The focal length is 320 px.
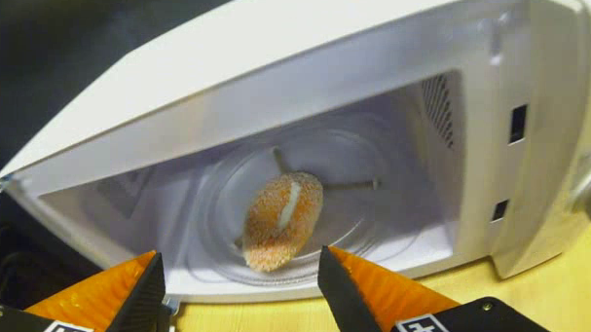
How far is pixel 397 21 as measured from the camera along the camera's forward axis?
90 mm

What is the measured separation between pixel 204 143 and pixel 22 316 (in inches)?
4.19

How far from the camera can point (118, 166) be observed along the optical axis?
0.450ft

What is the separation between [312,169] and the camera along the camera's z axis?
345mm

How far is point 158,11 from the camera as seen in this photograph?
1.420 ft

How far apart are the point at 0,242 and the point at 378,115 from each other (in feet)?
1.317

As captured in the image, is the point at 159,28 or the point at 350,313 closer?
the point at 350,313

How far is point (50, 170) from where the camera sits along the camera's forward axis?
5.63 inches

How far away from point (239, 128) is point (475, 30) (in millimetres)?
103

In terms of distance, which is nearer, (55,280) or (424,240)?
(55,280)

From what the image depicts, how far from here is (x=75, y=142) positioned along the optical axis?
0.417ft

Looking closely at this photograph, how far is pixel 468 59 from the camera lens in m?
0.101

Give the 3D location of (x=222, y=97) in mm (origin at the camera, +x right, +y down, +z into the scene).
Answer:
(-27, -28, 110)

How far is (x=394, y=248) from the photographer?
24.0 centimetres

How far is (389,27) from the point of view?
3.61 inches

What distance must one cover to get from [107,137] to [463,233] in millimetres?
228

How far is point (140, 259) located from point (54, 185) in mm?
85

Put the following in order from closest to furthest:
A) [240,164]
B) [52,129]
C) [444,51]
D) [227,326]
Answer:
[444,51]
[52,129]
[227,326]
[240,164]

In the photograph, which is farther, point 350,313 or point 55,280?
point 55,280

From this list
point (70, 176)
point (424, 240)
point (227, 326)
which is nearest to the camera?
point (70, 176)

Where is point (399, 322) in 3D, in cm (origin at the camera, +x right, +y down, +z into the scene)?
(3.6, 5.7, 8.4)

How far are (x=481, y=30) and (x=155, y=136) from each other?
0.465ft

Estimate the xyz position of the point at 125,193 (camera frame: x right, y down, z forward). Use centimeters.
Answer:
(-16.9, 3.6, 28.0)
